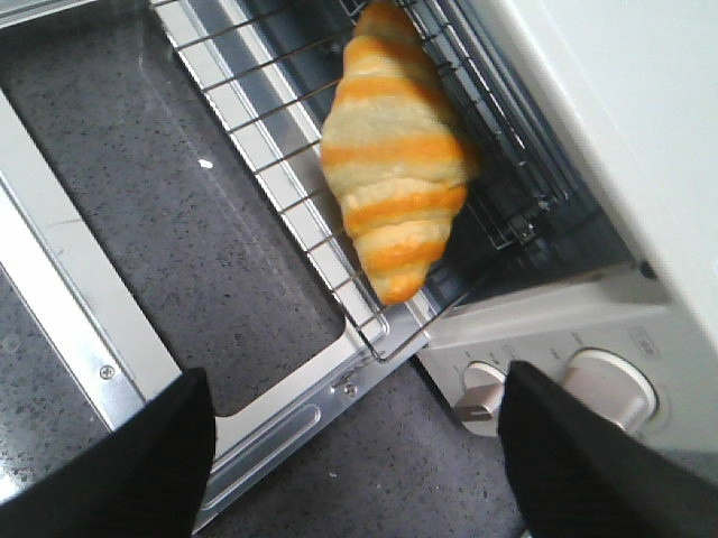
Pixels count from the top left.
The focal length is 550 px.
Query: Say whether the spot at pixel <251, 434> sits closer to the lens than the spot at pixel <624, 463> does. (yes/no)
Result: No
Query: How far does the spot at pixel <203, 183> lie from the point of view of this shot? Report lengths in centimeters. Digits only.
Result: 32.9
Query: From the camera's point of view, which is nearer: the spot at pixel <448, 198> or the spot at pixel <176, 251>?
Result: spot at pixel <448, 198>
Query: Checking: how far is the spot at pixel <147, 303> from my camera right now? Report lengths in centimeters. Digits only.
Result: 29.8
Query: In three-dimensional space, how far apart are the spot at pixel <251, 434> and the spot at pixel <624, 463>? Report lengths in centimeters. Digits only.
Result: 22.9
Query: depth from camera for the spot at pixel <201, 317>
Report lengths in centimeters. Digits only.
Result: 30.9
